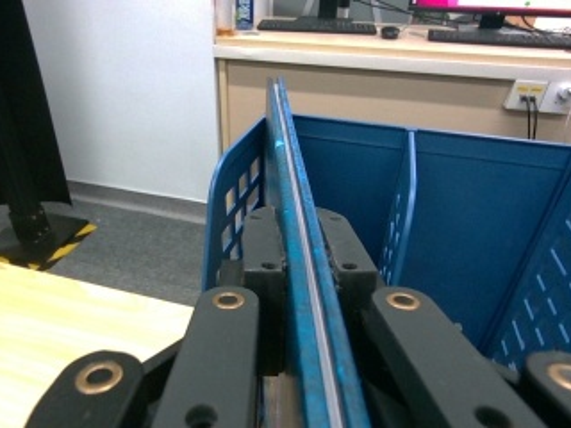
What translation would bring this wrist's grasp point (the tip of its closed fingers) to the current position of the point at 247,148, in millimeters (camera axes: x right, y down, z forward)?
(-21, -41, 89)

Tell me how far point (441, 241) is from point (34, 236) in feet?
5.376

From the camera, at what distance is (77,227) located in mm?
1561

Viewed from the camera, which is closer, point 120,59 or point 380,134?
point 380,134

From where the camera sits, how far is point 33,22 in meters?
1.362

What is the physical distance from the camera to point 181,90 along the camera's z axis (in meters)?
1.386

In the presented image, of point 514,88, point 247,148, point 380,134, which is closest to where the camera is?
point 247,148

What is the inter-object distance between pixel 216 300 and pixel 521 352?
0.223 metres

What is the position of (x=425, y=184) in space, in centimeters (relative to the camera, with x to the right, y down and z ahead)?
(8.1, -1.7, 23.1)

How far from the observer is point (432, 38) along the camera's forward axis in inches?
52.08

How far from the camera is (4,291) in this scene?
46.2 cm

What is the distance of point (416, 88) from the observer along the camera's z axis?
4.062 feet

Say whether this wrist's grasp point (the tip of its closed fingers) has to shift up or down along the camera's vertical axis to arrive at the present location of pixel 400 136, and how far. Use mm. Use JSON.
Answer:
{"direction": "up", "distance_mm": 50}

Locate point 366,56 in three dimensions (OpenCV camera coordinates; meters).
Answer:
(0.246, -0.484, 1.204)

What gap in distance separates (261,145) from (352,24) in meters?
1.445

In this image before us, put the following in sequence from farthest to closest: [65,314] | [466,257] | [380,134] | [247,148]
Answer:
[65,314] → [466,257] → [380,134] → [247,148]

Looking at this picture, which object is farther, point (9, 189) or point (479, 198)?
point (9, 189)

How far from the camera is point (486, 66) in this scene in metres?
1.155

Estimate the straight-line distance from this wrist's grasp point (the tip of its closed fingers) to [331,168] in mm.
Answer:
136

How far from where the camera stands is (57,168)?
1.378 meters

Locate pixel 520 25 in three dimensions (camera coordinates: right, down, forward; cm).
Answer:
(85.6, -69.1, 147.5)

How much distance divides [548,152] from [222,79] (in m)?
1.274

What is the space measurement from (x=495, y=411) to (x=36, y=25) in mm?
1779

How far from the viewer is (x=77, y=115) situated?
1.544 m

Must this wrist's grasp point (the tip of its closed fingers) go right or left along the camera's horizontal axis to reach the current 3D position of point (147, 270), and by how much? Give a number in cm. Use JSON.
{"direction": "left", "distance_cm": 50.7}

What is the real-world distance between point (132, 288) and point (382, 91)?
1.061 metres

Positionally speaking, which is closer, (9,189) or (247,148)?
(247,148)
